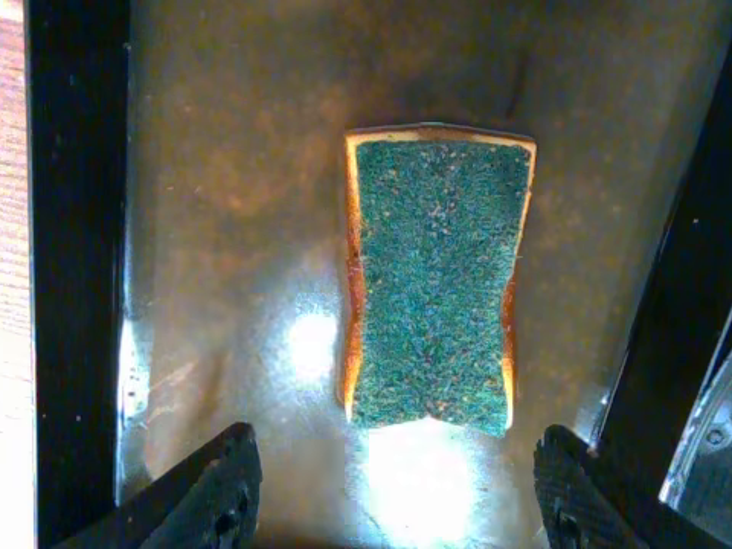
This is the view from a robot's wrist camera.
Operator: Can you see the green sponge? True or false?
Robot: true
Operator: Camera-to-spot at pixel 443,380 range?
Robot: 5.9 in
